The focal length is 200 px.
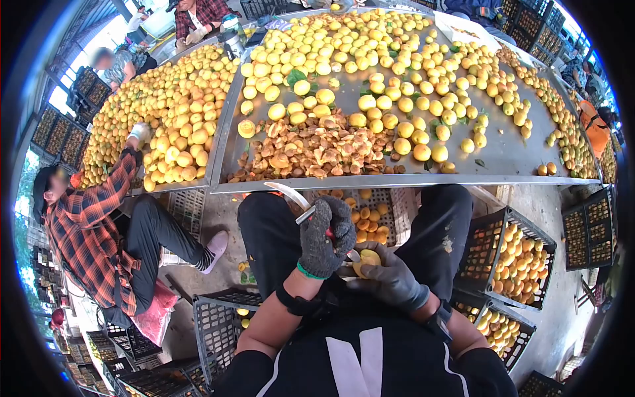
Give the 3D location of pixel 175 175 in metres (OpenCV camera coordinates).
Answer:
(-0.431, -0.068, 0.488)

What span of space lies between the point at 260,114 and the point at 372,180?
0.467m

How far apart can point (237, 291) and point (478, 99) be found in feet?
4.303

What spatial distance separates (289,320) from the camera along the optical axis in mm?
300

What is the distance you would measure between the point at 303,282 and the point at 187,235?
65.4cm

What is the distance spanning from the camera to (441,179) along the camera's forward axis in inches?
17.08

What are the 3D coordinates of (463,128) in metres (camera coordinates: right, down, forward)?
(0.458, -0.225, 0.508)

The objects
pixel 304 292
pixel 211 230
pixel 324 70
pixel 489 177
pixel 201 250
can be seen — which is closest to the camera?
pixel 304 292

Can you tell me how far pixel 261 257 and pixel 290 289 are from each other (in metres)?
0.134

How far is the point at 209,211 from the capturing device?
94.1cm

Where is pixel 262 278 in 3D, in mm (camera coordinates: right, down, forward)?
(-128, 173, 403)

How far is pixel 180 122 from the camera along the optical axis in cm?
50.1

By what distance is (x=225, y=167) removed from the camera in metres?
0.546

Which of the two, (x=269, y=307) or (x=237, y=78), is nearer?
(x=269, y=307)

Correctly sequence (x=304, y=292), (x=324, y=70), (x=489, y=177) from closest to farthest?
(x=304, y=292) < (x=489, y=177) < (x=324, y=70)

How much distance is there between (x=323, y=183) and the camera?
0.448 m

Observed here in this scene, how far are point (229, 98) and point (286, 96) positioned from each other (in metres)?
0.200

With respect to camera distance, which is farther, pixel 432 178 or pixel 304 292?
pixel 432 178

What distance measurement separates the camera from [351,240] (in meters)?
0.294

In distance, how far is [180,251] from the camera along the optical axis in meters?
0.650

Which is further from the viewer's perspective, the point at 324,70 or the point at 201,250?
the point at 201,250

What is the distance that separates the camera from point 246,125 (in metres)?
0.532

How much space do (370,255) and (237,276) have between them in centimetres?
74.6
